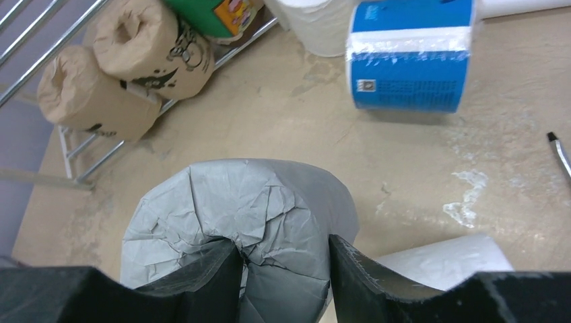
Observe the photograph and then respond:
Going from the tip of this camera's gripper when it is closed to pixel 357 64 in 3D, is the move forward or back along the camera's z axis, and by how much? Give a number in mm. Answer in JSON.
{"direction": "forward", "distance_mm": 122}

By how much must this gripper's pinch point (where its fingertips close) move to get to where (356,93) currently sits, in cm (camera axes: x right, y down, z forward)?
(6.7, -10.7, 14.1)

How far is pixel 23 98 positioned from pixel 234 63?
0.394m

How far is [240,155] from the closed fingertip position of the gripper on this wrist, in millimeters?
283

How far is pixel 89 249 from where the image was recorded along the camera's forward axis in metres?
0.493

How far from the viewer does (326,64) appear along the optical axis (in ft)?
1.292

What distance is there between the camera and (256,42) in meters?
0.446

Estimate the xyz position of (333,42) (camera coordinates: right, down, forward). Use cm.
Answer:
(5.3, -15.2, 35.9)

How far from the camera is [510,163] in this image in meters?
0.293

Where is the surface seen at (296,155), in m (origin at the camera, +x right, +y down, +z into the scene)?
(0.008, -0.013, 0.384)

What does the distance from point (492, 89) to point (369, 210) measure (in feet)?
0.615

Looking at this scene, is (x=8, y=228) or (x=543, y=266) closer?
(x=543, y=266)

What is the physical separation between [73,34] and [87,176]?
0.910 ft

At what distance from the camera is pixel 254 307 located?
122 mm

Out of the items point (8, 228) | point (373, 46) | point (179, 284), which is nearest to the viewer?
point (179, 284)

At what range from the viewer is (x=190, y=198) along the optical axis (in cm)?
13.1

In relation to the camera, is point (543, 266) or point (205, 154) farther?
point (205, 154)

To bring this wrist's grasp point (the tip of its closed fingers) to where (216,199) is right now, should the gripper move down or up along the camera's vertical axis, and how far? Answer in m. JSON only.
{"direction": "up", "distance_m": 0.021}

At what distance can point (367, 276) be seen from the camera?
0.273 feet

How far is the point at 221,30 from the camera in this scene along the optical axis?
0.380 meters

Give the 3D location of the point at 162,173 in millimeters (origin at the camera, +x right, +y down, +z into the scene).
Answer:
(-205, 13, 465)

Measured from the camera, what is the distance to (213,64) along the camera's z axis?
16.95 inches

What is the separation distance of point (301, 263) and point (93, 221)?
20.67 inches

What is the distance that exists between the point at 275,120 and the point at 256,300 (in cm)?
30.9

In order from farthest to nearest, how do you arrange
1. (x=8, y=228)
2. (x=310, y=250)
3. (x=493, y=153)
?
(x=8, y=228)
(x=493, y=153)
(x=310, y=250)

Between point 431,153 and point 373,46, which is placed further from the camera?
point 431,153

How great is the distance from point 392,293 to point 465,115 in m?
0.313
